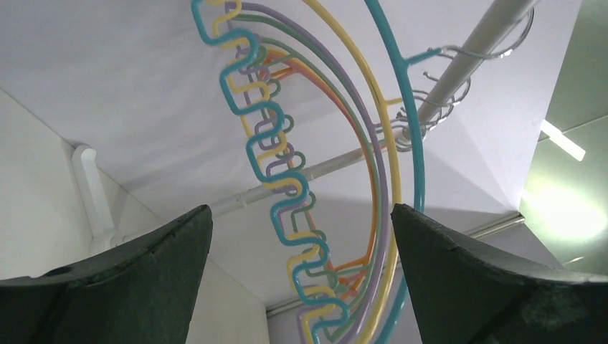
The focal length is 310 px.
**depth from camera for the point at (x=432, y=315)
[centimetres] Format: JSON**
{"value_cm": 10.4}

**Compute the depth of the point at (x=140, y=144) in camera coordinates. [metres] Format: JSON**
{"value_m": 0.563}

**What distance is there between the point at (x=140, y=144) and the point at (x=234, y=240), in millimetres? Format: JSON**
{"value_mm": 361}

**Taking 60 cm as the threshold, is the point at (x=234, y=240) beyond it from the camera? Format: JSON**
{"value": true}

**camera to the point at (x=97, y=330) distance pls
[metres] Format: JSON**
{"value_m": 0.067}

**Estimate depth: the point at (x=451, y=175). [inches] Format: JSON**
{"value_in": 32.5}

